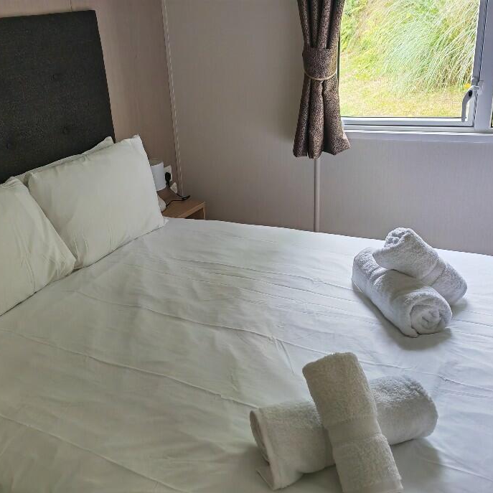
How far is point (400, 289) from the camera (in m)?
1.640
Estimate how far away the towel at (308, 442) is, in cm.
120.8
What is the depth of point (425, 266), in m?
1.622
